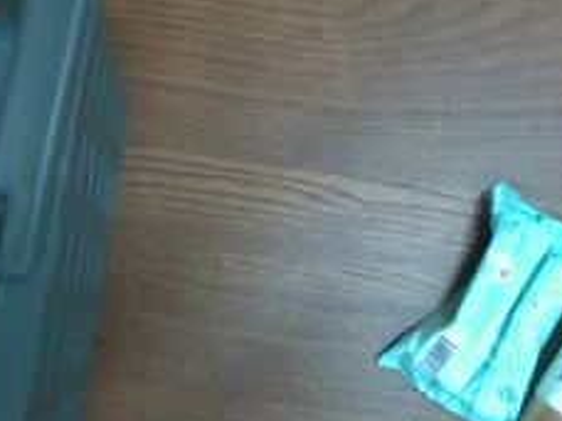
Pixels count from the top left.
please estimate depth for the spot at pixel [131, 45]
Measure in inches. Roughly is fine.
Close to 19 in.
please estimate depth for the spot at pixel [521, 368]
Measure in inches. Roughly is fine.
Close to 17 in.
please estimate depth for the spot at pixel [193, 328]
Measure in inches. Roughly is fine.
Close to 18 in.
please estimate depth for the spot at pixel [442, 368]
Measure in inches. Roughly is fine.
Close to 17 in.
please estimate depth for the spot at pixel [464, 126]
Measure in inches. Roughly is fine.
Close to 19 in.
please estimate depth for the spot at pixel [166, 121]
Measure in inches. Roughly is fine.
Close to 19 in.
